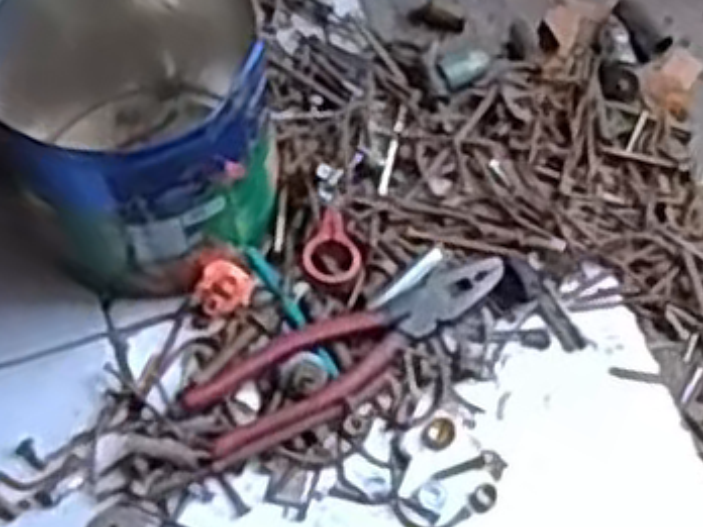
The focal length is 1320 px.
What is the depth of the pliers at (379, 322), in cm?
75.6
